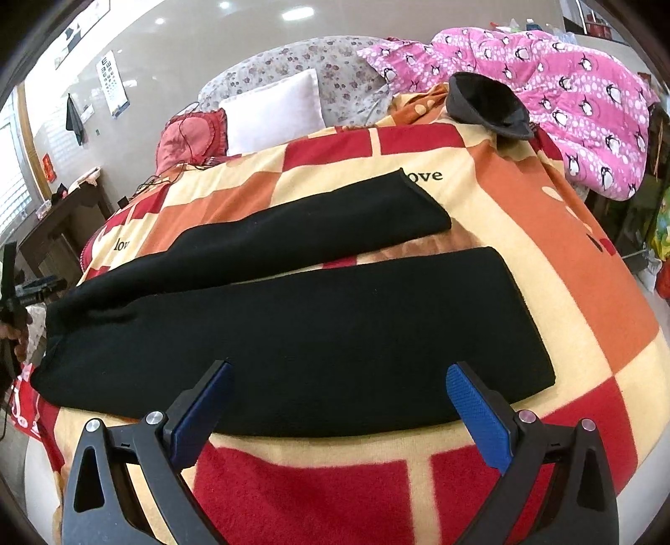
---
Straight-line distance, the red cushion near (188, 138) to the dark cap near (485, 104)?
0.992 metres
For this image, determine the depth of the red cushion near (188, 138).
0.751 metres
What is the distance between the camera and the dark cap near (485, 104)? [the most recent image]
0.379 metres
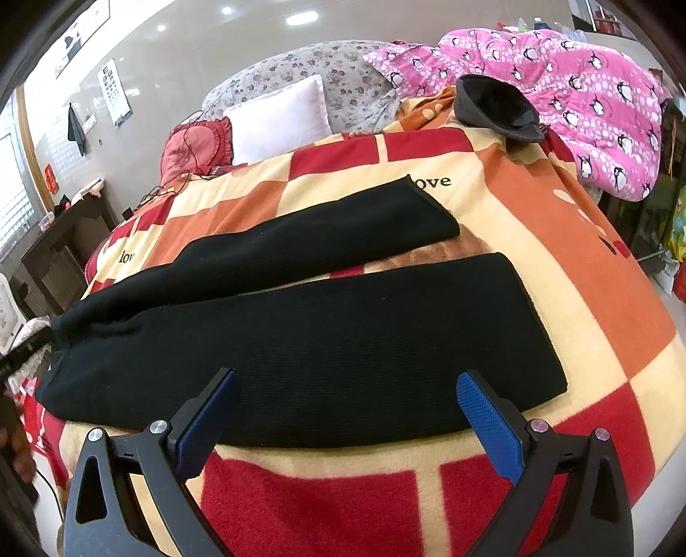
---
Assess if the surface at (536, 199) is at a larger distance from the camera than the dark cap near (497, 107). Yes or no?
no
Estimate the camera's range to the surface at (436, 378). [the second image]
0.119 metres
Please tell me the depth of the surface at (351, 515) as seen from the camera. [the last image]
0.087 metres
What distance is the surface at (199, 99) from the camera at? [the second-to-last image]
0.788 metres
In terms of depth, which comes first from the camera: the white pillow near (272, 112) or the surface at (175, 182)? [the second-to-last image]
the surface at (175, 182)
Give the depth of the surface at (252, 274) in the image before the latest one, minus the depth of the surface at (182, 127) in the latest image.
-0.571 metres
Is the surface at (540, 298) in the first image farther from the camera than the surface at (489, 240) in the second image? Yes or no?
no
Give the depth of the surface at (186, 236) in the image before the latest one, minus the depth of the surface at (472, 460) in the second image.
0.152 metres
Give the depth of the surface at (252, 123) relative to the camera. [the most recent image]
0.735 metres
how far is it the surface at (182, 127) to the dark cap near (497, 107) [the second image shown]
1.125 metres
